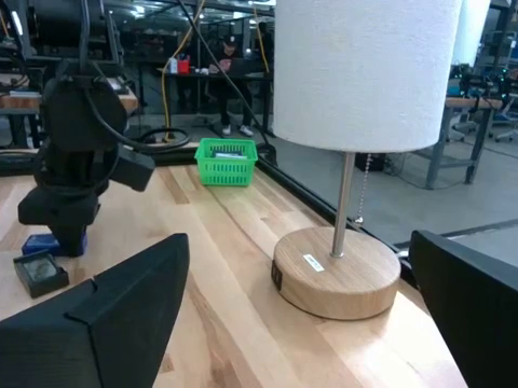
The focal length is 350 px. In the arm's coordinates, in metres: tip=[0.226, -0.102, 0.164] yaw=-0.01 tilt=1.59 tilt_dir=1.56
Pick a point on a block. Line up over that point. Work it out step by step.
Block: at (41, 245)
Going straight down, the gripper lands: below the picture
Error right in the picture ≈ -0.269 m
Error up in the picture ≈ 0.256 m
Picture right, in the arm's axes = (cos(yaw), sin(yaw)) = (cos(-0.01), sin(-0.01)) = (1.000, -0.010)
Picture up, in the arm's axes = (-sin(yaw), cos(yaw)) = (0.010, 1.000)
Move = error right * picture right + error up * picture up = -0.269 * (1.000, -0.010) + 0.256 * (0.010, 1.000) = (-0.266, 0.259) m
Goal = tip + move = (0.226, -0.102) + (-0.266, 0.259) = (-0.040, 0.157) m
Length of the move = sqrt((-0.266)^2 + 0.259^2) = 0.371 m
Lined up before the move (within 0.02 m)? 0.371 >= 0.02, so no
